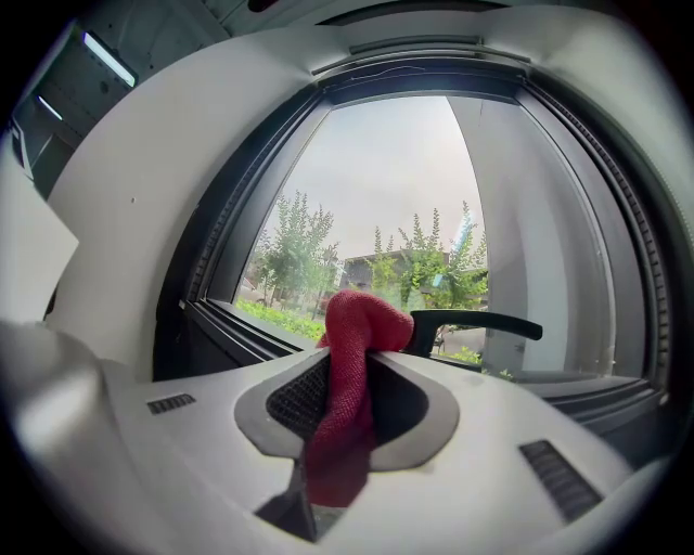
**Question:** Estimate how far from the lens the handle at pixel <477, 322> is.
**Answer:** 115 millimeters

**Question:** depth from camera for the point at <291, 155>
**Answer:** 353 millimeters

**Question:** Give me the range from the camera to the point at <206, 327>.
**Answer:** 156 millimeters

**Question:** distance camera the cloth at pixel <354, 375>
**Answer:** 84 millimeters

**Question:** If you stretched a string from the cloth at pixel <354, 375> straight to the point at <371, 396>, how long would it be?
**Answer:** 20 millimeters

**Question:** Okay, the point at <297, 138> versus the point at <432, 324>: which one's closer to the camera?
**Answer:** the point at <432, 324>

